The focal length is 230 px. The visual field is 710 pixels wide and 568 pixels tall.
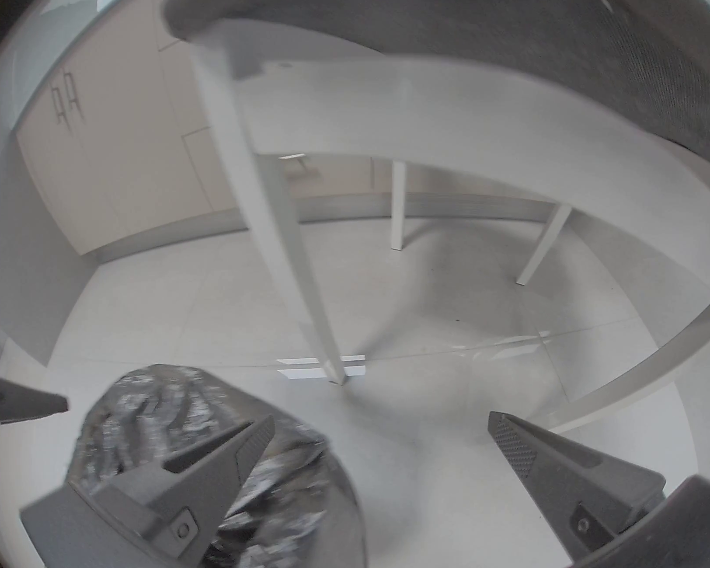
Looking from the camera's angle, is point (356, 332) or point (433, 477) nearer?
point (433, 477)

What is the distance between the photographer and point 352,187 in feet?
1.858

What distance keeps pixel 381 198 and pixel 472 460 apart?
0.640 metres

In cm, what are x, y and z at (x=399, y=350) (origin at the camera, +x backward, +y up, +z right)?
(-39.0, -11.9, 8.0)

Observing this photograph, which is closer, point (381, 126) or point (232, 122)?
point (381, 126)

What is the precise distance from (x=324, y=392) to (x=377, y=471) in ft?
0.489

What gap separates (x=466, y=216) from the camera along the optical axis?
657mm

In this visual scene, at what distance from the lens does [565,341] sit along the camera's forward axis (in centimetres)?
35.7

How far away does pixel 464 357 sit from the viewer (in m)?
0.368

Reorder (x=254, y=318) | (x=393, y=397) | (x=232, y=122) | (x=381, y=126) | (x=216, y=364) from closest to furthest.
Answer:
(x=381, y=126) → (x=232, y=122) → (x=393, y=397) → (x=216, y=364) → (x=254, y=318)

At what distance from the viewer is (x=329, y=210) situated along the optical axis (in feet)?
2.194

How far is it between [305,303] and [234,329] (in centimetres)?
34.1

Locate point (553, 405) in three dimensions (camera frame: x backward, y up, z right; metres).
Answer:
(-0.279, -0.214, 0.355)

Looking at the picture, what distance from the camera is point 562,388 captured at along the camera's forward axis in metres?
0.296

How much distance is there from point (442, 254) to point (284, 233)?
19.09 inches

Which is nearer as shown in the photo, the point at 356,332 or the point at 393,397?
the point at 393,397

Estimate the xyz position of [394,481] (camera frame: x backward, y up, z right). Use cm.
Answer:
(-24.8, -27.8, 5.1)

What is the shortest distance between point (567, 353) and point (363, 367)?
17.07 inches

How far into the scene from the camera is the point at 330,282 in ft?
1.694

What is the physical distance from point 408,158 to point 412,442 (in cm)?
35.5

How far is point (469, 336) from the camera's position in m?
0.395

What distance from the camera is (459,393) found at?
32.7cm

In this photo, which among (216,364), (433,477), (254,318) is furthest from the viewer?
(254,318)
